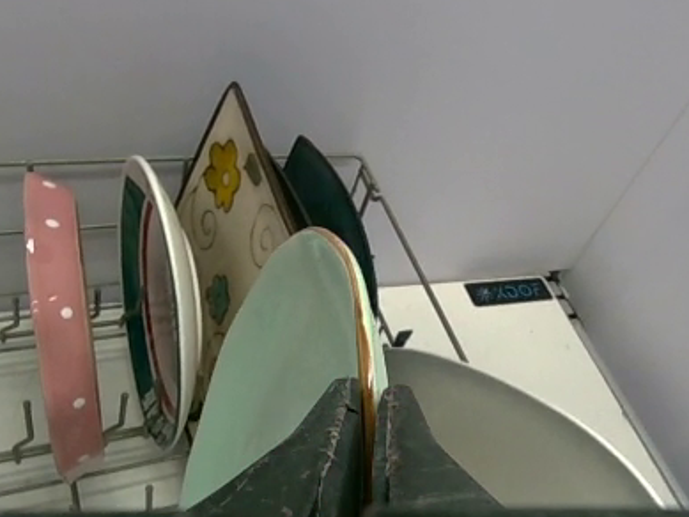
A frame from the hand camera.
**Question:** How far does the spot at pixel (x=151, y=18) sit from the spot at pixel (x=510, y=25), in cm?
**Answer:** 26.6 cm

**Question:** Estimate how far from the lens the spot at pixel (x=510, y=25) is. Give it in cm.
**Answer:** 54.6 cm

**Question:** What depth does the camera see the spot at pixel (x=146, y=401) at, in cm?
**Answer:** 53.6 cm

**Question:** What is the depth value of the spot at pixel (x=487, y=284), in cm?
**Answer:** 78.7 cm

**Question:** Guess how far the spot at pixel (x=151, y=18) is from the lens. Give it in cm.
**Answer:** 45.9 cm

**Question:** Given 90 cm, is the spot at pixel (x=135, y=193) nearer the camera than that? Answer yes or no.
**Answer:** Yes

